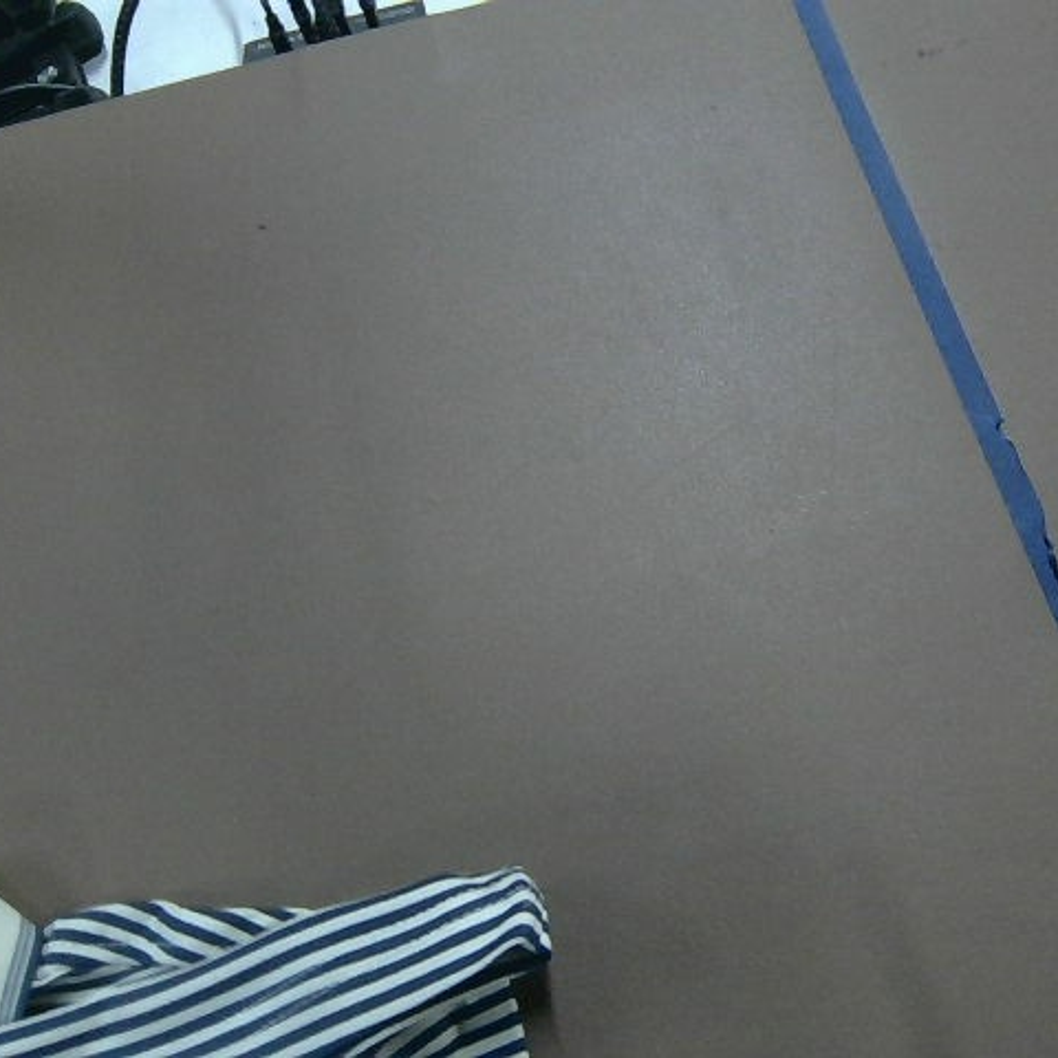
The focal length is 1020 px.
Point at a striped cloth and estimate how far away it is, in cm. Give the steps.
Pixel: (395, 975)
Edges: (34, 964), (543, 964)
Apparent size = 543 - 34 = 509 px
Actual size: about 13.8 cm
Depth = focal length * actual size / apparent size = 1020 * 13.8 / 509 = 27.7 cm
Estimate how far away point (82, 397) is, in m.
0.34
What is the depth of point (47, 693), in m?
0.31
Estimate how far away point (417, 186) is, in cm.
36.7
